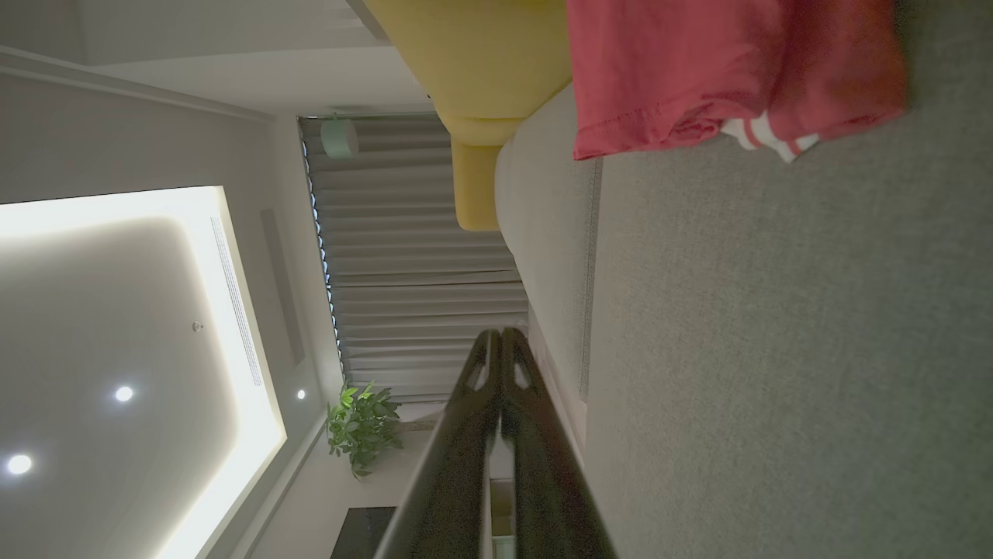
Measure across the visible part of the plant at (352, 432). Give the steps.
Real size ≈ 58.5 cm
Edge pixels: (328, 435), (394, 427)
Apparent size = √((394 − 328)² + (435 − 427)²) = 66 px
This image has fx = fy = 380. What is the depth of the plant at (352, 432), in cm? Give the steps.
Distance = focal length × real size ÷ apparent size = 380 × 58.5 ÷ 66 = 336.8 cm
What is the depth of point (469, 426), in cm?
7.2
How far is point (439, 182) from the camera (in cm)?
359.5
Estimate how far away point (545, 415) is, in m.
0.073
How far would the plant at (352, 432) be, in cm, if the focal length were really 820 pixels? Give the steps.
Distance = focal length × real size ÷ apparent size = 820 × 58.5 ÷ 66 = 726.8 cm
